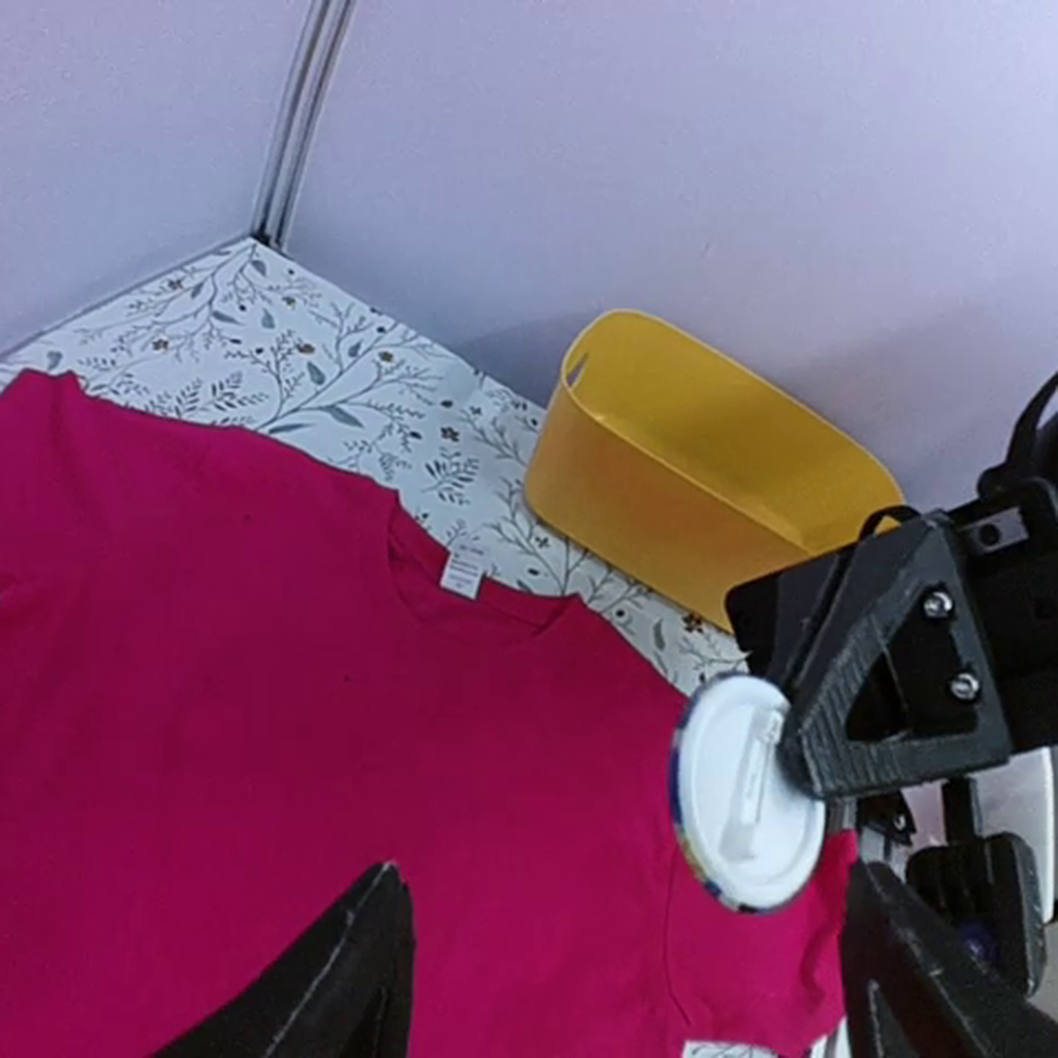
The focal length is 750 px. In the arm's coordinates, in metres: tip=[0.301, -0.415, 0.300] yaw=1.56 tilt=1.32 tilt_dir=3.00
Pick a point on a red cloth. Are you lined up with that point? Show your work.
Red cloth: pixel (221, 699)
Going straight down, the gripper lands at: (341, 1055)
Error right in the picture: about -0.102 m
Error up in the picture: about 0.169 m
Picture right, in the arm's axes = (cos(yaw), sin(yaw)) = (cos(1.56), sin(1.56)) = (0.011, 1.000)
Picture up, in the arm's axes = (-sin(yaw), cos(yaw)) = (-1.000, 0.011)
Move = error right * picture right + error up * picture up = -0.102 * (0.011, 1.000) + 0.169 * (-1.000, 0.011) = (-0.170, -0.100) m
New position = tip + move = (0.301, -0.415) + (-0.170, -0.100) = (0.131, -0.515) m
Distance to move = sqrt((-0.170)^2 + (-0.100)^2) = 0.197 m
Lined up (within 0.02 m)? 0.197 >= 0.02, so no
